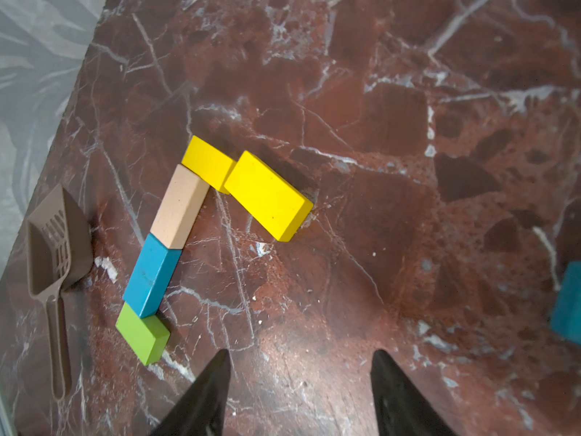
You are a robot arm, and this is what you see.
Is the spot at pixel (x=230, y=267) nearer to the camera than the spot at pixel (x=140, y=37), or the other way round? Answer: spot at pixel (x=230, y=267)
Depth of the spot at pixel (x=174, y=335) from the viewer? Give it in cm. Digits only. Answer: 20.5
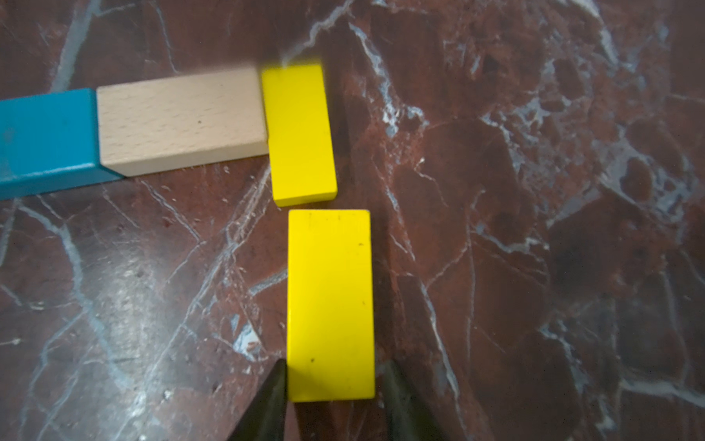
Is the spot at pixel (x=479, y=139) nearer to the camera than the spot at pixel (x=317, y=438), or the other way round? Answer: spot at pixel (x=317, y=438)
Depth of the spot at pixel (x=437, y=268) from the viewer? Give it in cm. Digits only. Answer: 11.4
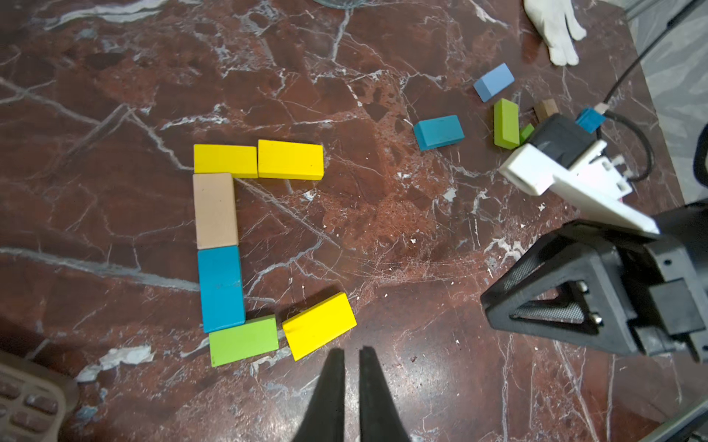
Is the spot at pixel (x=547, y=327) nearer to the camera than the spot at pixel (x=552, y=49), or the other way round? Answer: spot at pixel (x=547, y=327)
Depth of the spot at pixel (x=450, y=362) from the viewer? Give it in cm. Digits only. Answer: 26.7
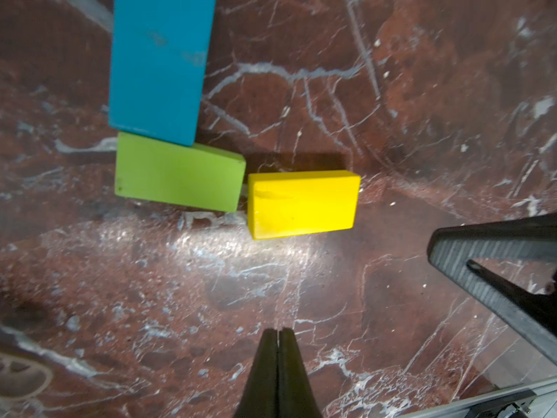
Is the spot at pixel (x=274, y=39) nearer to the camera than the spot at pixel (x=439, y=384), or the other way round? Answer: spot at pixel (x=274, y=39)
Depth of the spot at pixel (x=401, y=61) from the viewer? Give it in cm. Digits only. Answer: 12.8
